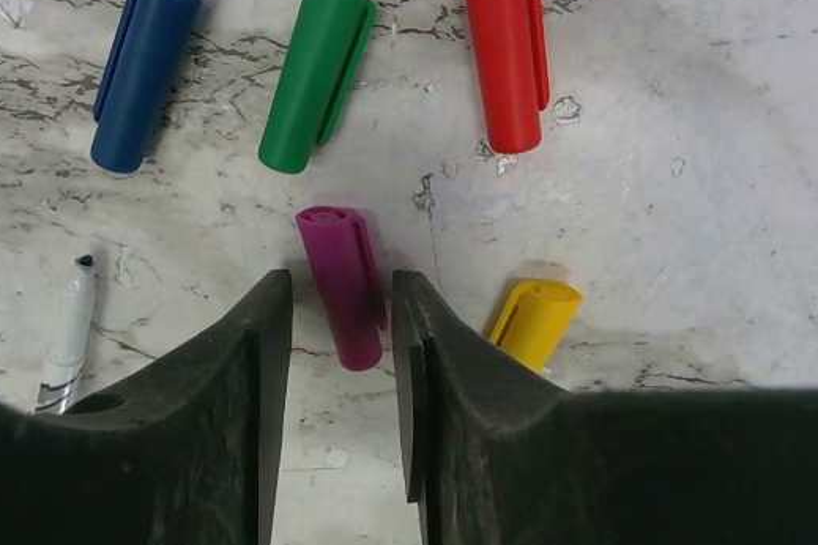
(1) Look at the blue cap near (x=158, y=14): is the yellow cap near (x=541, y=306) to its left or its right in the photo?
Solution: Right.
(2) Which way must the purple cap near (x=333, y=233) move to reach the blue cap near (x=158, y=14), left or right?
Solution: Left.
(3) In relation to the yellow cap near (x=541, y=306), is the green cap near (x=338, y=14) right or left in the image?
Solution: Left.
(4) Considering only the image's vertical axis, to reach the purple cap near (x=333, y=233), which way does the green cap near (x=338, y=14) need to move?
Solution: Down.
(5) If the gripper moves 5 centimeters straight forward, do its fingertips undershoot the position level with the blue cap near (x=158, y=14)?
Solution: Nope.
